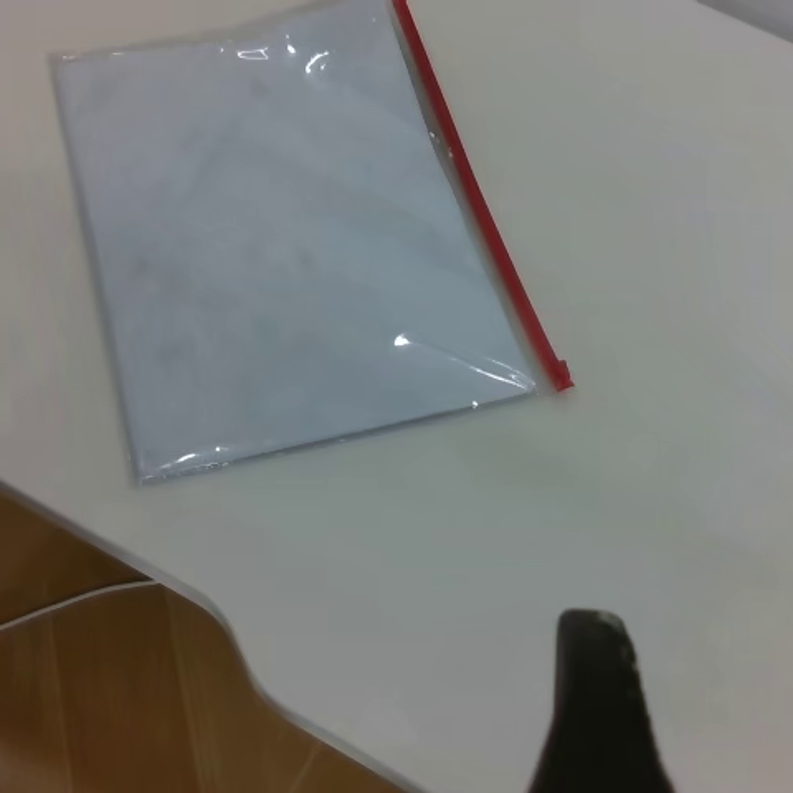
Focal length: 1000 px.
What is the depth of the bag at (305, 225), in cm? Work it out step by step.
Real span ~ 23.2 cm
Endpoints: (95, 272), (478, 188)
Span in the image = sqrt((478 - 95)**2 + (272 - 188)**2) = 392 px
Distance from the camera = focal length * real span / span in the image = 1000 * 23.2 / 392 = 59.2 cm
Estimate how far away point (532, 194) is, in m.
0.63
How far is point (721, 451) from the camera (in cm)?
54.6
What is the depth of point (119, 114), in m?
0.63
